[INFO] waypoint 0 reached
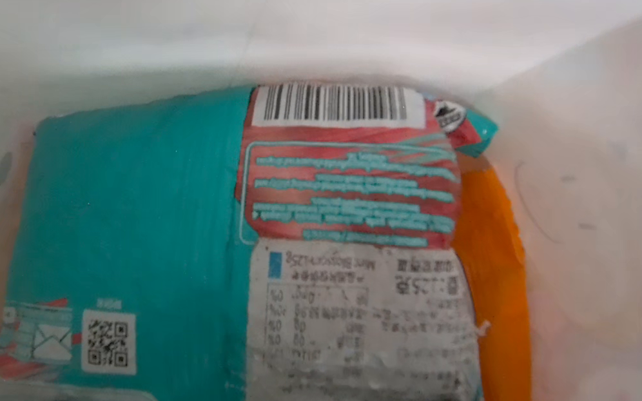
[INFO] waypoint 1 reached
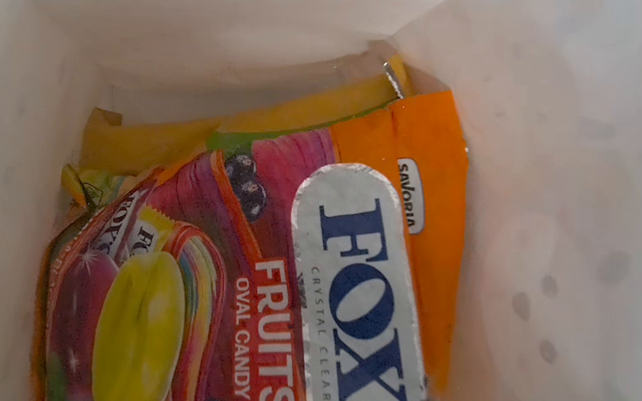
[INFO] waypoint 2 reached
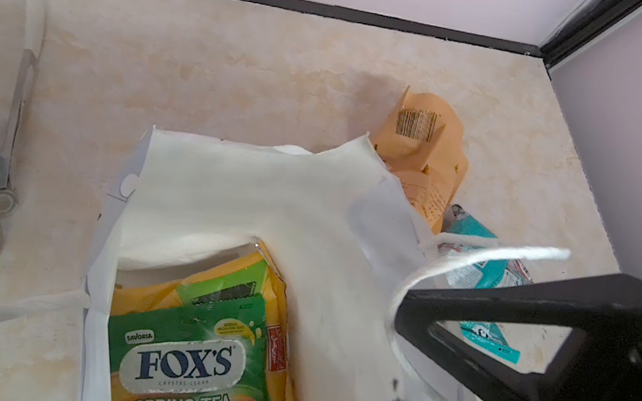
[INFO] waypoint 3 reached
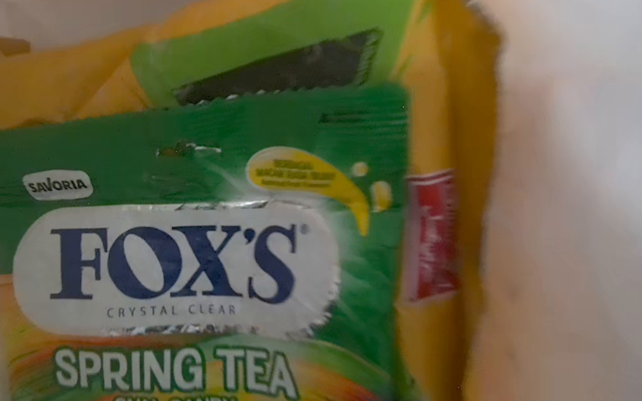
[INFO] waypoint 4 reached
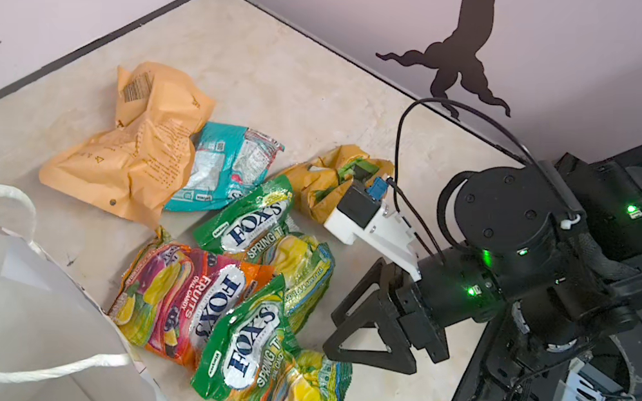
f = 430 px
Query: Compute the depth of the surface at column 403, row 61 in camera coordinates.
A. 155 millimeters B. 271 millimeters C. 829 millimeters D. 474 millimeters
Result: C
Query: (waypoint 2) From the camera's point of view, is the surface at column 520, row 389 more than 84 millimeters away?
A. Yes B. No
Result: A
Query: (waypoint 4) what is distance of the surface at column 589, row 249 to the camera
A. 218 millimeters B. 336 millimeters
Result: B
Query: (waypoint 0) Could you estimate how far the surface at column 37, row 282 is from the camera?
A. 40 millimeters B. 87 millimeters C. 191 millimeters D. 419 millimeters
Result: B
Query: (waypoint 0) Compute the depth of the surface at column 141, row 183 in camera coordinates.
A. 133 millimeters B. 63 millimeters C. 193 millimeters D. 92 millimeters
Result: D
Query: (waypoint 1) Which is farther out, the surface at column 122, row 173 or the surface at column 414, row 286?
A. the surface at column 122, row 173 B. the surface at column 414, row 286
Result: A
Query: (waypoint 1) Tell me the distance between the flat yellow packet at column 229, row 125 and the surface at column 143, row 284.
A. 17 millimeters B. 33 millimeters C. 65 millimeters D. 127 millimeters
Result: C
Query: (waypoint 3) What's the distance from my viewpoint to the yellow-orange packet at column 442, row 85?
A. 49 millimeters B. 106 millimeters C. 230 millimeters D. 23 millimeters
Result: B
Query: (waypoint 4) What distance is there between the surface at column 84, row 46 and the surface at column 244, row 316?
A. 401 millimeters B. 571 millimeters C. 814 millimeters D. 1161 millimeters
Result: B
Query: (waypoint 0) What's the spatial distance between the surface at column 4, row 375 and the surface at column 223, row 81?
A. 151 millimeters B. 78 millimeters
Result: B
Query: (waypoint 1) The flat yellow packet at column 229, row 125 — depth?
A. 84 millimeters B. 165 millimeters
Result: B
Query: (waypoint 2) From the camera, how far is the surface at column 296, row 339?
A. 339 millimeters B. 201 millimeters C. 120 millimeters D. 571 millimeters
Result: A
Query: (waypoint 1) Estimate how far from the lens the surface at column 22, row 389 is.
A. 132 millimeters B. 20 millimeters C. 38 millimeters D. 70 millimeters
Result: A
